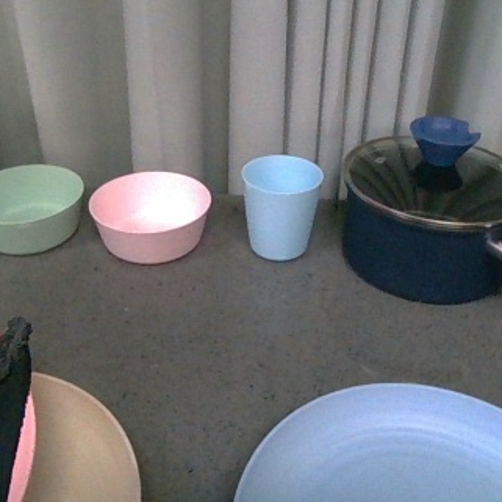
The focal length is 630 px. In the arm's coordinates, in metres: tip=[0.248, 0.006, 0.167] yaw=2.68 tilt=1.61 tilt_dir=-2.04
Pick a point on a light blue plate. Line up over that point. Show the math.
Light blue plate: at (382, 479)
Going straight down, the gripper lands: below the picture
Gap right in the picture ≈ 0.078 m
Gap up in the picture ≈ 0.185 m
Picture right, in the arm's axes = (cos(yaw), sin(yaw)) = (cos(2.68), sin(2.68)) = (-0.895, 0.445)
Picture up, in the arm's axes = (-sin(yaw), cos(yaw)) = (-0.445, -0.895)
Move = gap right × picture right + gap up × picture up = 0.078 × (-0.895, 0.445) + 0.185 × (-0.445, -0.895) = (-0.152, -0.131) m
Target = tip + move = (0.248, 0.006) + (-0.152, -0.131) = (0.096, -0.125) m
Distance to move = √((-0.152)² + (-0.131)²) = 0.201 m
Already lined up (within 0.02 m)? 0.201 ≥ 0.02, so no
